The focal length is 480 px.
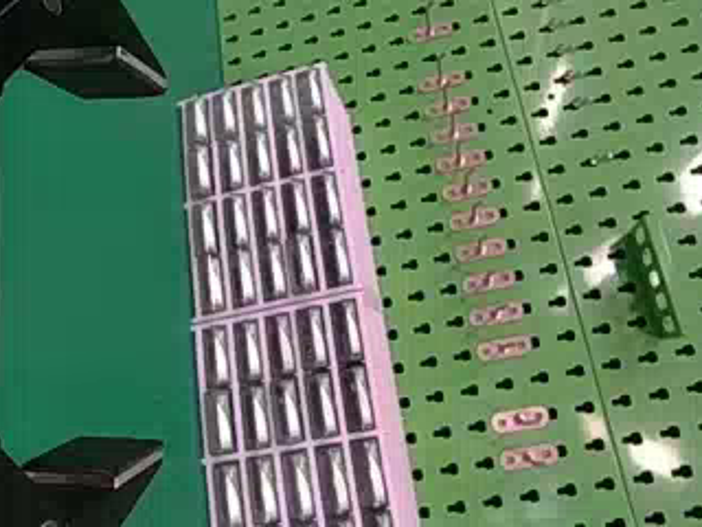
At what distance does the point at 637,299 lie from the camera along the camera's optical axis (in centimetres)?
63.0

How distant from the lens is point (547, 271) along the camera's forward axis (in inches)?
26.88

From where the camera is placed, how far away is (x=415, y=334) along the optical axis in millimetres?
699

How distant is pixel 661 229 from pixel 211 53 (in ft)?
2.608

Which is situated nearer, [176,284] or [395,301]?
[176,284]

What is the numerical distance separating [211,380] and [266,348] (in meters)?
0.079

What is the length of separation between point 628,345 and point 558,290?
0.391 ft

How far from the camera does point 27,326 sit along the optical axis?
398mm

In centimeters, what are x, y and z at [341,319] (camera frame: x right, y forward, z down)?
(-1.0, 57.2, 6.7)

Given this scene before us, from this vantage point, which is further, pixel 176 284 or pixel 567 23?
pixel 567 23

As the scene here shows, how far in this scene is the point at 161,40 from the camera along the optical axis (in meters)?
0.703

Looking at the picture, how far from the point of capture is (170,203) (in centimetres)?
63.6

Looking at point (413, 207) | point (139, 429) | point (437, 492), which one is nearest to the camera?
point (139, 429)

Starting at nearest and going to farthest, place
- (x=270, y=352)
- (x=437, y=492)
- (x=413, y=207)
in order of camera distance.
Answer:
(x=270, y=352), (x=437, y=492), (x=413, y=207)

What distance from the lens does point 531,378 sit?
64.4 centimetres

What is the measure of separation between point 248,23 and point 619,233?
0.752m

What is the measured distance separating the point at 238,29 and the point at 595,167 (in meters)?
0.688

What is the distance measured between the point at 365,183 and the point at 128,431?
48.5 cm

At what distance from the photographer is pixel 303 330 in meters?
0.579

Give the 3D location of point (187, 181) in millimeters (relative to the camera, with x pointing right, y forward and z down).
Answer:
(-221, 669, -112)

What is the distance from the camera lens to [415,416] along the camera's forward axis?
67.3 cm

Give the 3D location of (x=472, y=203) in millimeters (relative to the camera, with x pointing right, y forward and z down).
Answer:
(190, 722, -93)

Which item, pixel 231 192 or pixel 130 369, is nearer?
pixel 130 369
